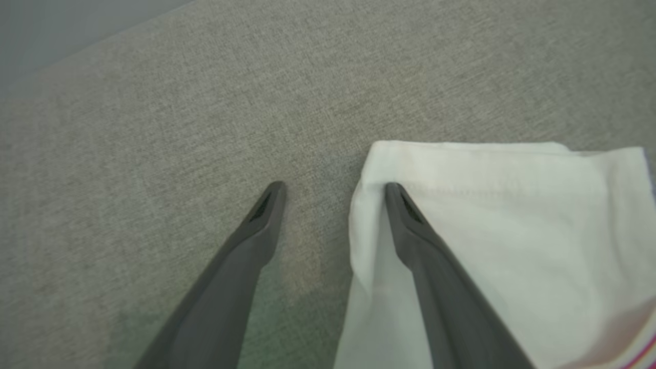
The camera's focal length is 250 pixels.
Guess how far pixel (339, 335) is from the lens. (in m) 0.088 m
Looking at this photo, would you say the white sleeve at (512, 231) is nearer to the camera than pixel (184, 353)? no
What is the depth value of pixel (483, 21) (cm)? 12.0 cm
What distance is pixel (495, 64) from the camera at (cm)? 11.3 cm
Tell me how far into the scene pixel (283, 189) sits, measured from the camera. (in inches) 3.8 in
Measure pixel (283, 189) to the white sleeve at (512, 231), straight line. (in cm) 9.0 cm
